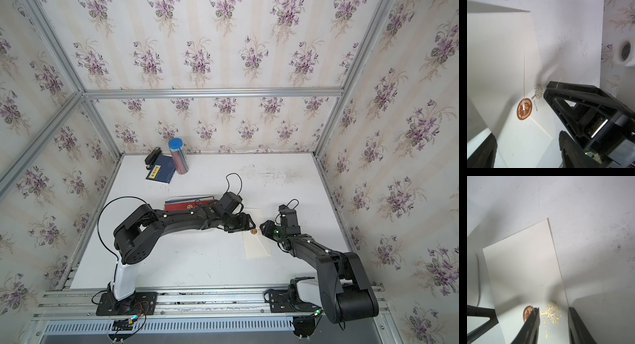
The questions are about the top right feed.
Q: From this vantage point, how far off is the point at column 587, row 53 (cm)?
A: 30.6 cm
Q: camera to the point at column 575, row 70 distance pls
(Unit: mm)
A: 256 mm
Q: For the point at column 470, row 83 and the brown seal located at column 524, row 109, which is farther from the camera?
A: the brown seal located at column 524, row 109
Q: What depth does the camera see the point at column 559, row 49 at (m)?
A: 0.183 m
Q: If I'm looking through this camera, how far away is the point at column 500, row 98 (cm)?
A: 10.0 cm
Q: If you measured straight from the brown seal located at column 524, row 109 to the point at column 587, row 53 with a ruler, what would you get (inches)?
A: 10.0 in
